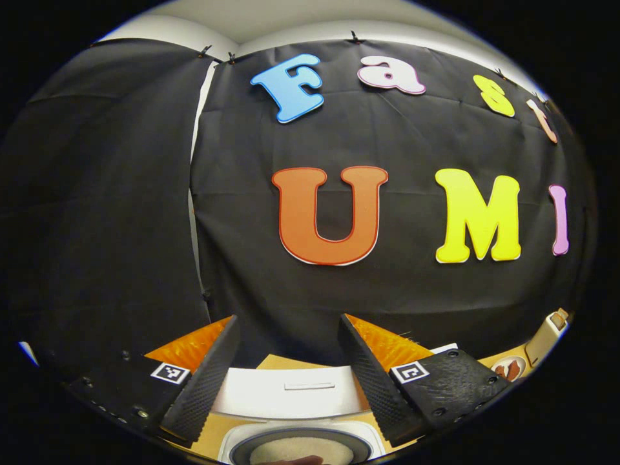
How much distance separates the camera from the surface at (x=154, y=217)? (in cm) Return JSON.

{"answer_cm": 46.1}

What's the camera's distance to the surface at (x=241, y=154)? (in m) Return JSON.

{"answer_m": 0.563}

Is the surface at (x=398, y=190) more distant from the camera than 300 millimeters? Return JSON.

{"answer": true}

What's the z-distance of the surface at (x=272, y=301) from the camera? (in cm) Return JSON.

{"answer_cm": 55.6}

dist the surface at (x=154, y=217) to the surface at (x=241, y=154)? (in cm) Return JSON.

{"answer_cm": 33.6}

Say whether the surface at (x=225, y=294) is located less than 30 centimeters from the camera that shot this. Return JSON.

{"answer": false}

